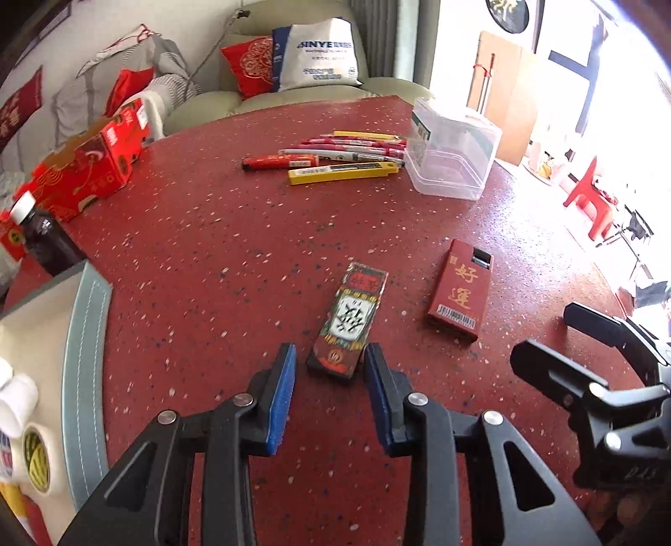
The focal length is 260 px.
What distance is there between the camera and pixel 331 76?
71.5 centimetres

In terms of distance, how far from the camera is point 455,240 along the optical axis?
16.1 cm

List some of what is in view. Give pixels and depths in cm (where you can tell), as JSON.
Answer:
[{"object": "pale open box", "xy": [50, 336]}, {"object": "small patterned card box", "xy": [350, 321], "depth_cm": 12.6}, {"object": "red speckled table", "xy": [210, 252], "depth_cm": 16.9}]

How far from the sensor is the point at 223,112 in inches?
25.51

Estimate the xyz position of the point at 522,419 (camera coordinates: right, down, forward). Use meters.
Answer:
(0.109, 0.075, 0.100)

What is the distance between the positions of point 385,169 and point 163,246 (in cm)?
20.4

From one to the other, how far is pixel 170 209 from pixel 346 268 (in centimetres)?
17.6

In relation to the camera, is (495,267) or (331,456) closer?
(331,456)

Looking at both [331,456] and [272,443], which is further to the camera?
[331,456]

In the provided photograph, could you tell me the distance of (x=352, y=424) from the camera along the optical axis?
10.8 centimetres

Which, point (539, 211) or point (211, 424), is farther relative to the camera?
point (539, 211)

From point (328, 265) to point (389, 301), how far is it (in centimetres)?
4.4

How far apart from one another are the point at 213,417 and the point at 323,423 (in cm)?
6.0

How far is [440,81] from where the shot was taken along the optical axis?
2.894 feet

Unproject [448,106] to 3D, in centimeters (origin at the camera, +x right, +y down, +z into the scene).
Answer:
(10.7, -16.2, 17.1)

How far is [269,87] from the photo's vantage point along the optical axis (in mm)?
812

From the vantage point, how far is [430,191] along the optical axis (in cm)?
20.5

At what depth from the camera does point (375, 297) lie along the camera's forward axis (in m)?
0.134
